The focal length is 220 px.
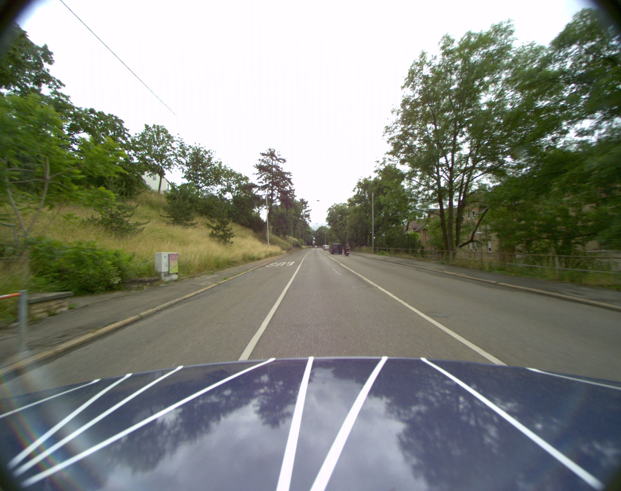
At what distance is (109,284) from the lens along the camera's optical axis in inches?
294

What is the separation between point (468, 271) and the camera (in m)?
11.0

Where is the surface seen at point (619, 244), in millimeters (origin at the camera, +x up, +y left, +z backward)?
(107, -9254, -6551)

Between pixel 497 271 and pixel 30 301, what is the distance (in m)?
16.5

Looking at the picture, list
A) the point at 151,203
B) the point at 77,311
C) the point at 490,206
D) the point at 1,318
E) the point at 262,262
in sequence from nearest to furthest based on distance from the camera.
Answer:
the point at 1,318
the point at 77,311
the point at 490,206
the point at 262,262
the point at 151,203

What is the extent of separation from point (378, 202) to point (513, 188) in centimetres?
2404

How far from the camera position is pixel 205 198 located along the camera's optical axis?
113ft

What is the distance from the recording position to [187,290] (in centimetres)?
881

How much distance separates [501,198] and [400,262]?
751cm

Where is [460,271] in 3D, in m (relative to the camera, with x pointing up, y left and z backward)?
(-1.22, -7.72, -11.36)

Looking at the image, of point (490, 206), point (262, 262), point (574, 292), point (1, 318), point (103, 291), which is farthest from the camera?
point (262, 262)

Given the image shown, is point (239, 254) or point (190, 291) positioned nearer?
point (190, 291)

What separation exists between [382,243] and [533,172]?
20.5 m

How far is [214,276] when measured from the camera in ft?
41.1

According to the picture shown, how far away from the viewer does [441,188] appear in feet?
49.7

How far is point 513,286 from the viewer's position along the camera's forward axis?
24.6 feet

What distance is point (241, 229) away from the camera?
4116cm

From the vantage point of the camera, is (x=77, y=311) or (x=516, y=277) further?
(x=516, y=277)

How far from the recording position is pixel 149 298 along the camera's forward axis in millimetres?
7433

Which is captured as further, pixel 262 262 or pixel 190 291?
pixel 262 262

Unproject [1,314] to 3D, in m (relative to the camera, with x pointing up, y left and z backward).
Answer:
(-1.44, 6.73, -4.74)

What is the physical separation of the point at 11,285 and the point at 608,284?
15.7 meters

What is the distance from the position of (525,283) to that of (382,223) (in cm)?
2648
